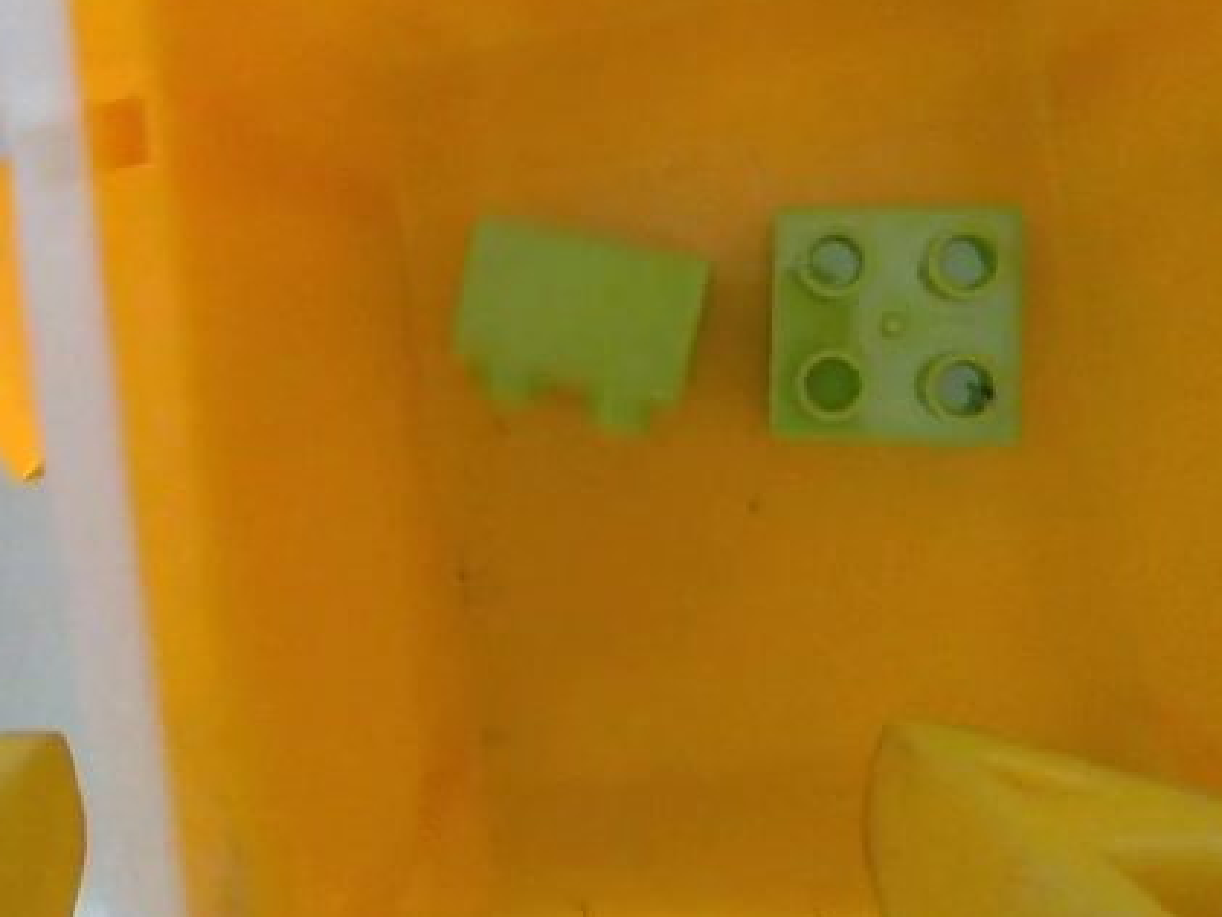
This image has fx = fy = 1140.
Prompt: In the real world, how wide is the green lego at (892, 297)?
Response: Approx. 0.030 m

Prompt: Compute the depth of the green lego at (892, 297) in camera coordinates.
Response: Approx. 0.149 m

